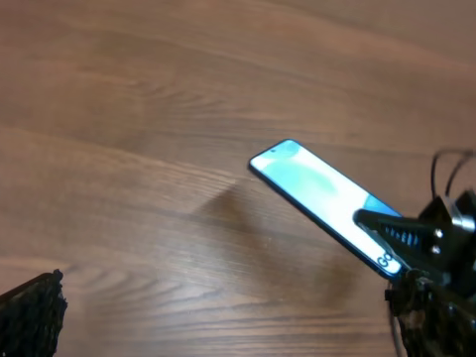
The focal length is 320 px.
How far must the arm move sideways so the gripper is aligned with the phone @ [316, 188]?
right by 9.0 centimetres
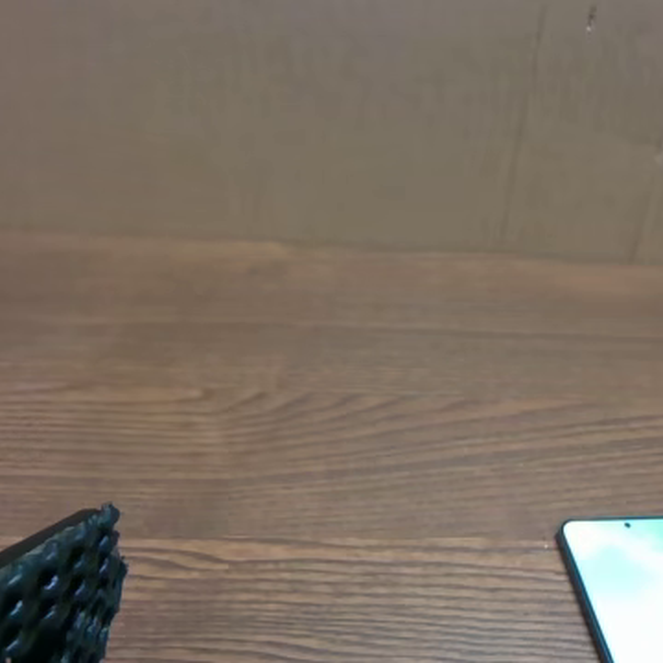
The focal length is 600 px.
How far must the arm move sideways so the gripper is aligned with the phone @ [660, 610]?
right by 11.6 centimetres
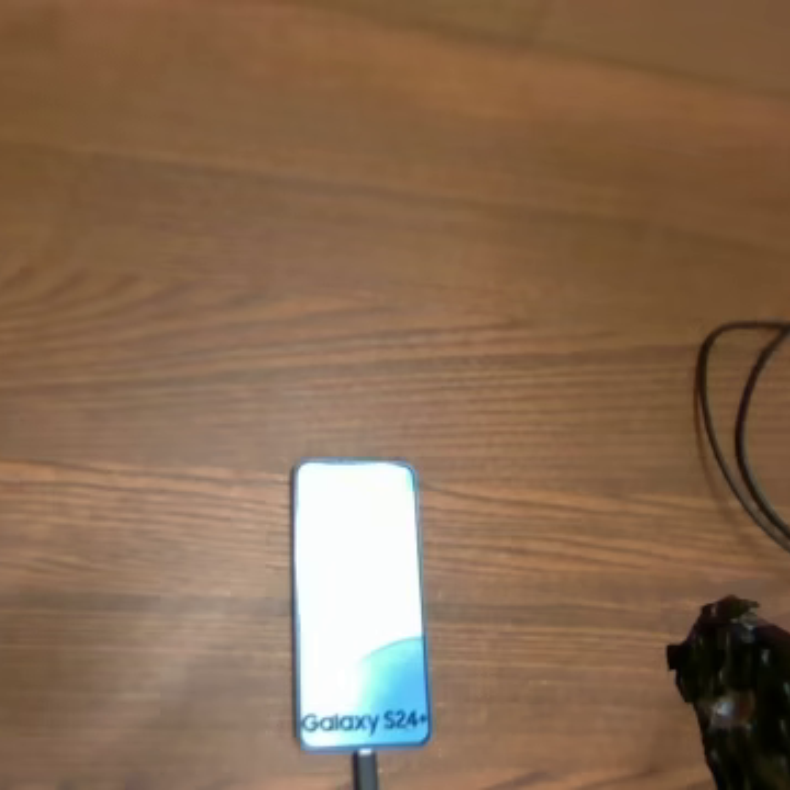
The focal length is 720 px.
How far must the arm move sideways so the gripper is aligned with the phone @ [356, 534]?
right by 3.2 centimetres
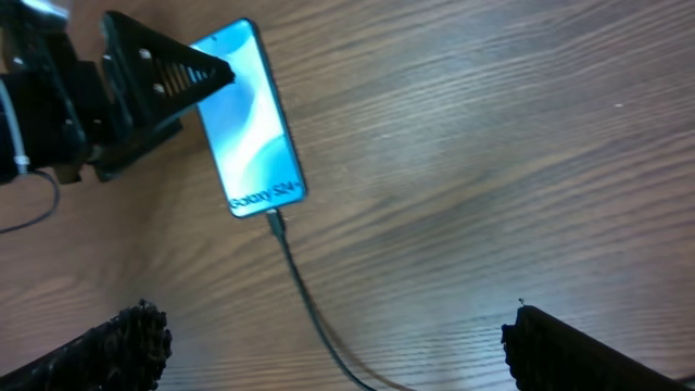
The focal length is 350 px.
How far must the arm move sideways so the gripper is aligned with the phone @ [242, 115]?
left by 8.8 centimetres
